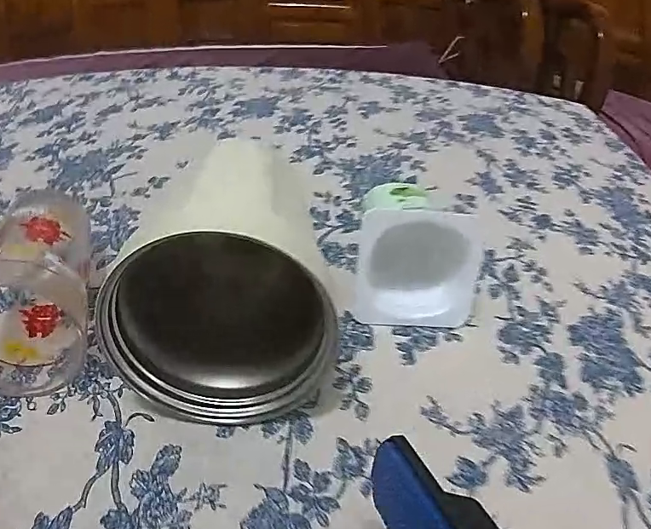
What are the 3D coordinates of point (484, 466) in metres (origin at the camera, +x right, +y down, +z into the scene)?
(0.071, 0.081, 0.204)

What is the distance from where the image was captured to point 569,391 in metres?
0.240

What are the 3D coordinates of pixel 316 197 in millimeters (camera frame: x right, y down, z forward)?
(-5, -47, 366)

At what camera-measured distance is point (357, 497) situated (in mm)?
189

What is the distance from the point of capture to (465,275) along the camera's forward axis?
258mm

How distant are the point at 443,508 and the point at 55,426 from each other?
17.6cm

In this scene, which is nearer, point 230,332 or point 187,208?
point 187,208

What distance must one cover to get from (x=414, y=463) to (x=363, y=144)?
366mm

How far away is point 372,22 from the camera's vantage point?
1.160m

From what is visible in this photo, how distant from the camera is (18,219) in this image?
0.222 metres

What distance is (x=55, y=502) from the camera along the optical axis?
16.8 centimetres

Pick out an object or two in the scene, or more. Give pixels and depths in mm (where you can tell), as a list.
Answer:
- cream mug (224, 292): 214 mm
- glass (24, 318)

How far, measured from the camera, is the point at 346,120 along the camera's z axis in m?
0.486

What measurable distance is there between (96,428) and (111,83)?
1.632 ft

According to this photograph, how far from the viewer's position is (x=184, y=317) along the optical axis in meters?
0.213

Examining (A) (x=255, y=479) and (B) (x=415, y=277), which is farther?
(B) (x=415, y=277)

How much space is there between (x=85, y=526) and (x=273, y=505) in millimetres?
72

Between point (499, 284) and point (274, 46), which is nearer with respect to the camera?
point (499, 284)
